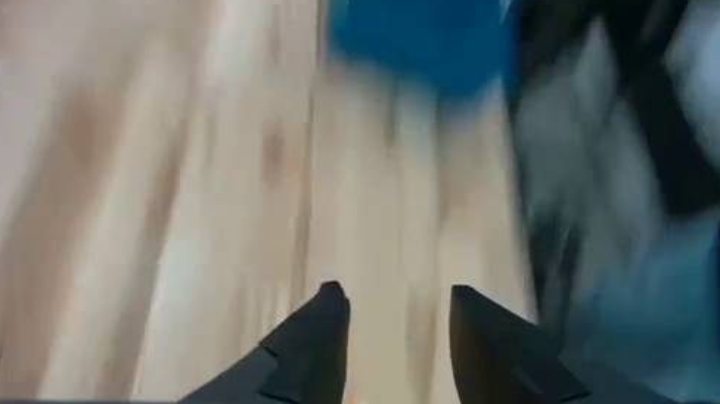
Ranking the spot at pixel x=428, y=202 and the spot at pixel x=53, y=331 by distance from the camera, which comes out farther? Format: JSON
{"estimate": "spot at pixel x=428, y=202"}

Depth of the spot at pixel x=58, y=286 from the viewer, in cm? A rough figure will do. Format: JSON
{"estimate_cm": 27}

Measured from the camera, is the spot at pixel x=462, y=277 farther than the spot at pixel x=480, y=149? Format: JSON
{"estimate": false}

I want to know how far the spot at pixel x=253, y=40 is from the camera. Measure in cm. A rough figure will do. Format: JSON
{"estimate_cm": 42}

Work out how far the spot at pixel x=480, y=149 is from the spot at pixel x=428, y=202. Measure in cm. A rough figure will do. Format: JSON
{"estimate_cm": 11}

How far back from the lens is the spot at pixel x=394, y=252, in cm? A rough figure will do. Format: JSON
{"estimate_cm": 39}

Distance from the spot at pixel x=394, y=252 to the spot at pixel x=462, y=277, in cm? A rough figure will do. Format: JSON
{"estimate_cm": 7}

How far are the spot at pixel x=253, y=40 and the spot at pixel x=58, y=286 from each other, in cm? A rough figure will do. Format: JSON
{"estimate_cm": 26}

